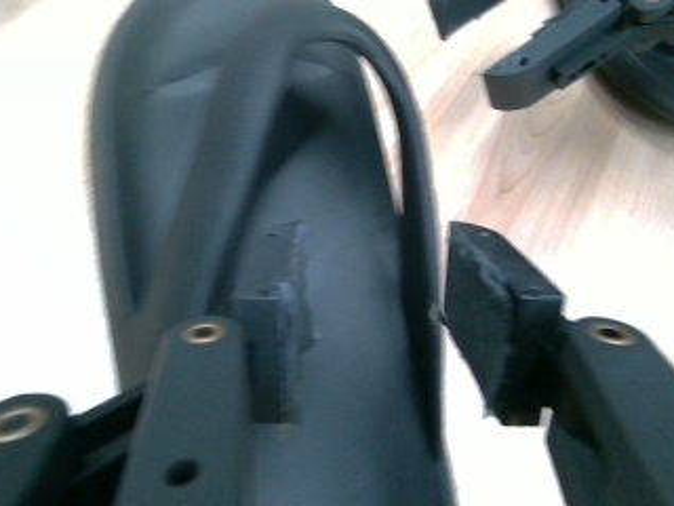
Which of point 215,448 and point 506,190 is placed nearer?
point 215,448

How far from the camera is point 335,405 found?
139 mm

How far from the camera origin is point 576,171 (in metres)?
0.249

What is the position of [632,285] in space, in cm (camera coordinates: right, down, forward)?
(14.9, 1.6, 23.2)

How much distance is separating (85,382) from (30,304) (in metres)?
0.033

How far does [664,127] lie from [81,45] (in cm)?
32.6

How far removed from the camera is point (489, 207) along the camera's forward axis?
22.3 centimetres

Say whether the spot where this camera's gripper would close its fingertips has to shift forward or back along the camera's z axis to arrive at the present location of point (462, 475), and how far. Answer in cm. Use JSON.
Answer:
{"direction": "forward", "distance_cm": 6.2}

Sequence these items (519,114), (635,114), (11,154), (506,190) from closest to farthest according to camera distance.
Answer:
(11,154) → (506,190) → (519,114) → (635,114)

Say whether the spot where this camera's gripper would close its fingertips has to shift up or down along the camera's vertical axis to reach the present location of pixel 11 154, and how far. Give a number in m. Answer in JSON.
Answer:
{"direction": "up", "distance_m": 0.039}

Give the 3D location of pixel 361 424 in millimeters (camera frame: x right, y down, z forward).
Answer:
(7, 51, 137)

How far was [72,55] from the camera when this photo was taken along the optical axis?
0.189m

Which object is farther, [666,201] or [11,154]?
[666,201]

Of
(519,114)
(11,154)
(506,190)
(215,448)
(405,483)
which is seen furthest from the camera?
(519,114)

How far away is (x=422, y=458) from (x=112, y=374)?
0.105 m

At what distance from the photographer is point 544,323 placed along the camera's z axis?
0.231 ft

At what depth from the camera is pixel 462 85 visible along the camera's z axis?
247 mm

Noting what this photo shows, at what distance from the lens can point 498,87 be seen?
14.3 centimetres

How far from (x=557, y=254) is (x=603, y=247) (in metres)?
0.031

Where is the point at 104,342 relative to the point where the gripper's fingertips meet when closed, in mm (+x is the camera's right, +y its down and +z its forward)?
(-88, 29, 43)

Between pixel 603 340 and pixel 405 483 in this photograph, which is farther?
pixel 405 483

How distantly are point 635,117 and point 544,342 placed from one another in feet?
0.901

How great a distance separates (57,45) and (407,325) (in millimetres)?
183

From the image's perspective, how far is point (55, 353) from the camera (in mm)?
150

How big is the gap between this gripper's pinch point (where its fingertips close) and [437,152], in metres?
0.131

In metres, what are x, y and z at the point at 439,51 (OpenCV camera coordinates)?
(0.056, -0.111, 0.251)

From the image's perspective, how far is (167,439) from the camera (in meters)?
0.053
